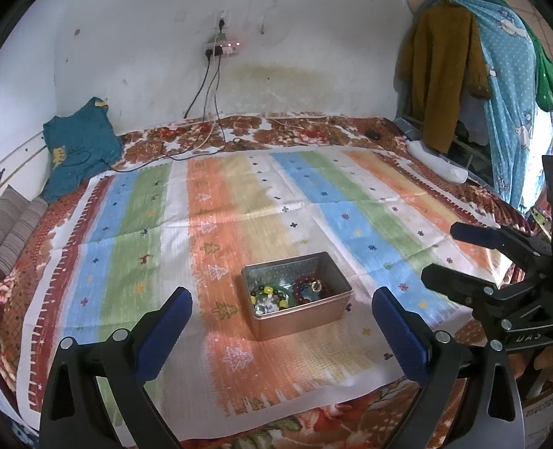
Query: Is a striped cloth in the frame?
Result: yes
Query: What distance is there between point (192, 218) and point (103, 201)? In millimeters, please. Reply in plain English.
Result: Around 339 millimetres.
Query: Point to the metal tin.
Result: (299, 317)
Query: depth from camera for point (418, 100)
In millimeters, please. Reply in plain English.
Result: It's roughly 998 millimetres from the lens.
